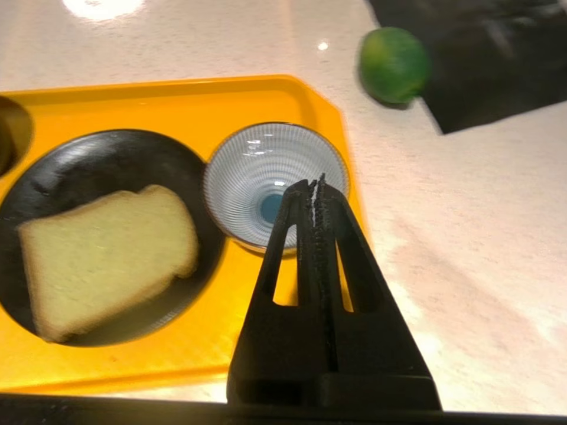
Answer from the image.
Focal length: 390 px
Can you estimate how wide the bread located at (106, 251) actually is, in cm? Approximately 13.4 centimeters.
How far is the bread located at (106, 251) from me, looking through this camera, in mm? Approximately 310 millimeters.
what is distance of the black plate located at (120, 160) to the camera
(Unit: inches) Approximately 14.2 inches.
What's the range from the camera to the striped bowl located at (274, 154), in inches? Approximately 13.4 inches.
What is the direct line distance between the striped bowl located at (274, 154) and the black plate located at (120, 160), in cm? Approximately 14.6 centimeters.
